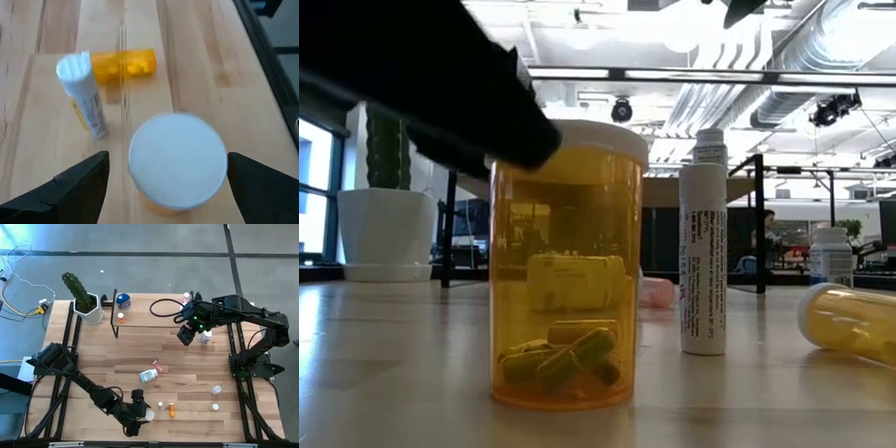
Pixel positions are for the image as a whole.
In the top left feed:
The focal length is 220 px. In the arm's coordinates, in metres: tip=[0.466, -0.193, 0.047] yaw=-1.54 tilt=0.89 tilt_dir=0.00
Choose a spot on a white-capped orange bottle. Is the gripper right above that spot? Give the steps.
White-capped orange bottle: at (178, 171)
Spot straight below the gripper: (173, 162)
Error right in the image ≈ 0.001 m
Error up in the image ≈ -0.009 m
Image right, in the arm's axes = (cos(yaw), sin(yaw)) = (cos(-1.54), sin(-1.54)) = (0.031, -1.000)
Image up, in the arm's axes = (-sin(yaw), cos(yaw)) = (1.000, 0.031)
Move = error right · image right + error up · image up = 0.001 · (0.031, -1.000) + (-0.009) · (1.000, 0.031) = (-0.009, -0.001) m
Goal = tip + move = (0.466, -0.193) + (-0.009, -0.001) = (0.457, -0.194) m
Length of the move = √((-0.009)² + (-0.001)²) = 0.009 m
Lined up (within 0.02 m)? 0.009 < 0.02, so yes
